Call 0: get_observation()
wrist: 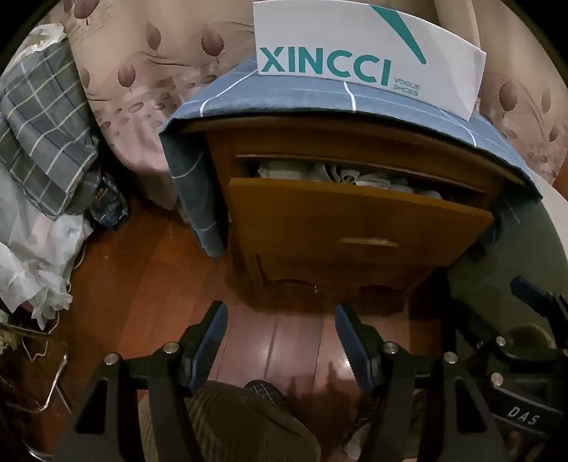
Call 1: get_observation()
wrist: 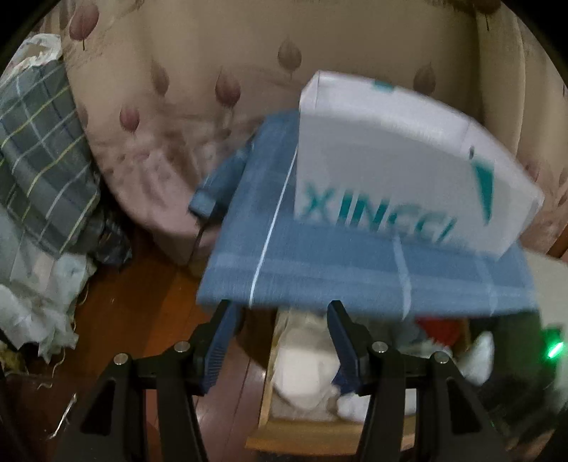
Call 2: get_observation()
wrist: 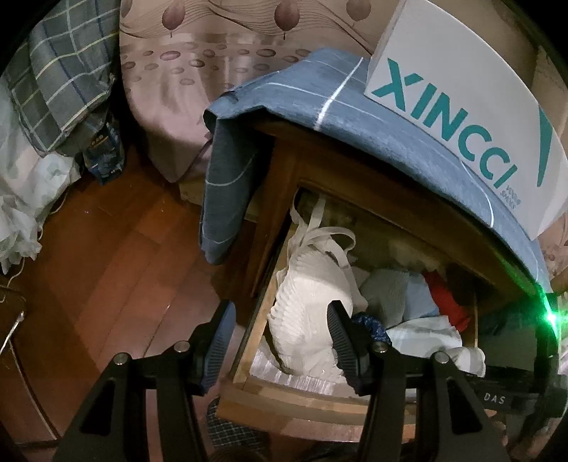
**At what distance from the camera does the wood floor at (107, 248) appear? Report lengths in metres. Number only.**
0.503

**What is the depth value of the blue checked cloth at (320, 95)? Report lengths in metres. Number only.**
0.106

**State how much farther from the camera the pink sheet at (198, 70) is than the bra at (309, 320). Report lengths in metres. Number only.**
0.156

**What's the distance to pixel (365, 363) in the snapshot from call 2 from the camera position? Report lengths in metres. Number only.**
0.067

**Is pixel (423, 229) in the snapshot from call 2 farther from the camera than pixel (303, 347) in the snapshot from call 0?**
no

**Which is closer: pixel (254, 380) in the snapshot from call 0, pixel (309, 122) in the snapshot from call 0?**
pixel (309, 122) in the snapshot from call 0

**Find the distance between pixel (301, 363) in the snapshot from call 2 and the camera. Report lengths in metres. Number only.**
0.218

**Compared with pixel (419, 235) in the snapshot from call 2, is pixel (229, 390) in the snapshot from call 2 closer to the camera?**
yes

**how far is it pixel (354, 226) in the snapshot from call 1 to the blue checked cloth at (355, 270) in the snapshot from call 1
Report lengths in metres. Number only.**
0.055

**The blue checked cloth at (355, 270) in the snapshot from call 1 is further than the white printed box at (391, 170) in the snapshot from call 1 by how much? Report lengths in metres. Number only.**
0.025

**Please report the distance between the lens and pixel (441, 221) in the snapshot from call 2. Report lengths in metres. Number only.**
0.163

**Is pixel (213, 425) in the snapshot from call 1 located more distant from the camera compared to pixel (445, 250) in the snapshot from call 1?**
yes

